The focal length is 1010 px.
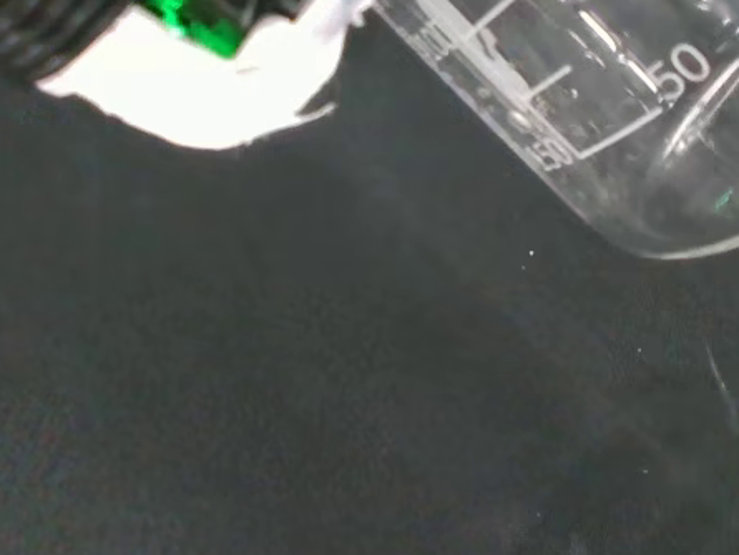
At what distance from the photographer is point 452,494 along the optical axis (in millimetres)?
270

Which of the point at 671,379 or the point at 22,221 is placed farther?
the point at 671,379

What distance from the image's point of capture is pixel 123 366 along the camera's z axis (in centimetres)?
25.7

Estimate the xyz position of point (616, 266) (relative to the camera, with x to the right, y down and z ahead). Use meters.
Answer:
(0.069, -0.003, 0.281)

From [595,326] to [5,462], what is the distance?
0.156 meters

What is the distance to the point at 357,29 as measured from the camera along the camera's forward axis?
27.1 cm

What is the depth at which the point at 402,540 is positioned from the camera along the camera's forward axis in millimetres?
267

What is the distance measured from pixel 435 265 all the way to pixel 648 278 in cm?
6.1

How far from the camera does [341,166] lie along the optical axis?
269mm

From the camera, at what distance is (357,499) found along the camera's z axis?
0.871 ft

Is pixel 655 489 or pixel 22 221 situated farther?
pixel 655 489

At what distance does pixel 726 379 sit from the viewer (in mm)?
285

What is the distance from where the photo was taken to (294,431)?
0.864ft

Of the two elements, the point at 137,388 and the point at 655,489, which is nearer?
the point at 137,388

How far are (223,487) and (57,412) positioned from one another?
4.5 centimetres

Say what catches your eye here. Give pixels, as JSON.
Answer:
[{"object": "handheld beaker", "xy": [661, 58]}]

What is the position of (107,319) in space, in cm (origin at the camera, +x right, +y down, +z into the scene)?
(-6.5, 1.1, 25.6)

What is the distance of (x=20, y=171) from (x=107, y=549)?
9.5cm
